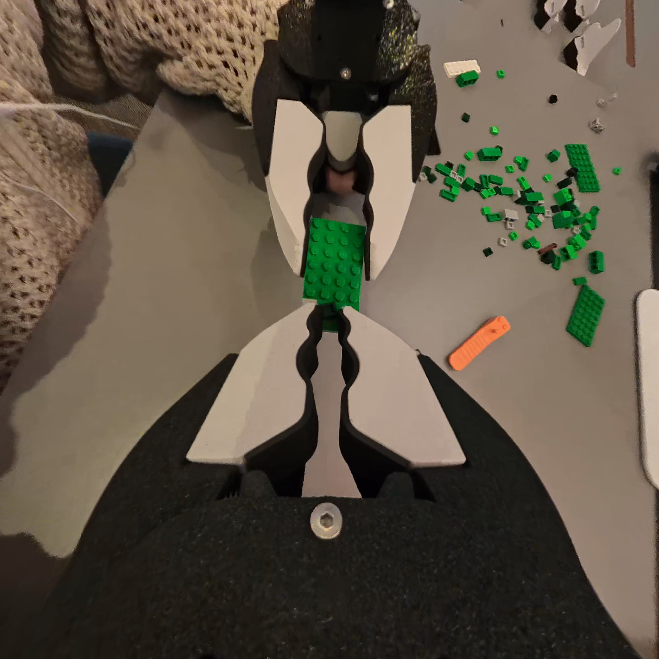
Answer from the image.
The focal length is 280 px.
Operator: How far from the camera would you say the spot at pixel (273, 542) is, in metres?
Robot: 0.046 metres.
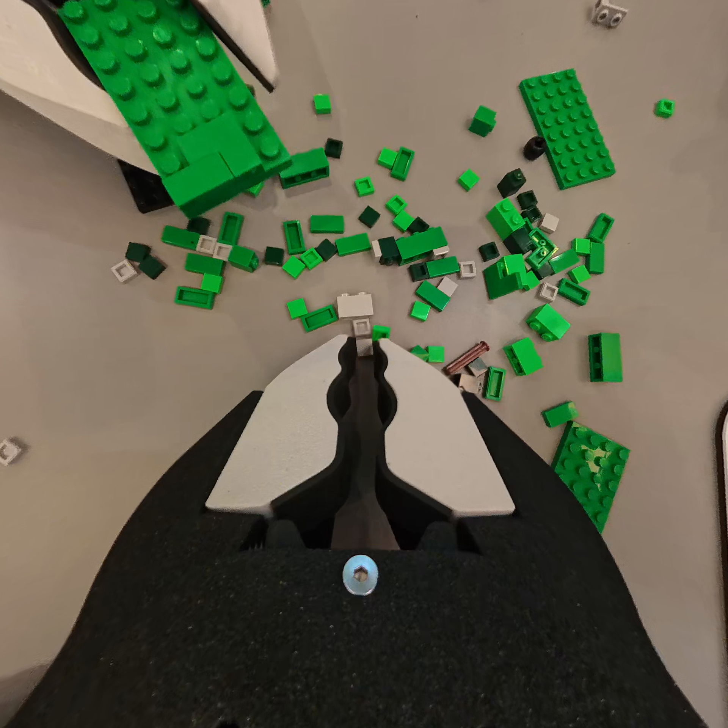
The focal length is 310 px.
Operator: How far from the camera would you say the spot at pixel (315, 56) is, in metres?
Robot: 0.160 metres.
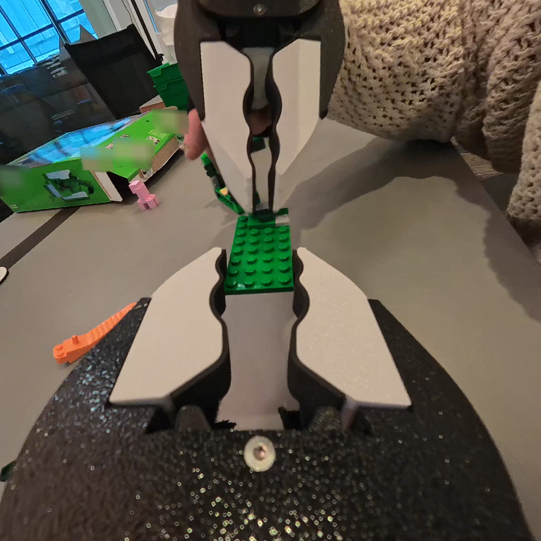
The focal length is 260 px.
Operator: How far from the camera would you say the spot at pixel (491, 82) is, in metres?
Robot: 0.225 metres.
